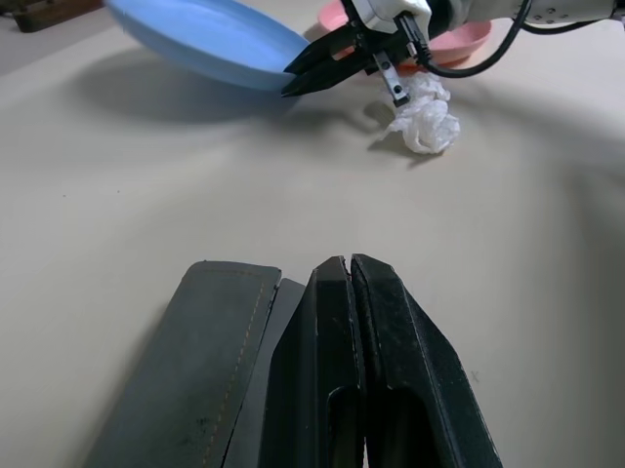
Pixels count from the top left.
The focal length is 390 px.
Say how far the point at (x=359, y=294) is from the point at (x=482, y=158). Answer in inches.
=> 8.9 inches
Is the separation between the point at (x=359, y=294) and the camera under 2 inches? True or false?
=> False.
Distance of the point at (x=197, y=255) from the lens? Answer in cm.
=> 20.7 centimetres from the camera.
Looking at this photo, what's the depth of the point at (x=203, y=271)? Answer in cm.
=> It's 15.5 centimetres away.
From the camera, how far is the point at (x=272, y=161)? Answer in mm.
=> The depth is 263 millimetres.
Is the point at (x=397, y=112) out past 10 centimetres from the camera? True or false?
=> True.
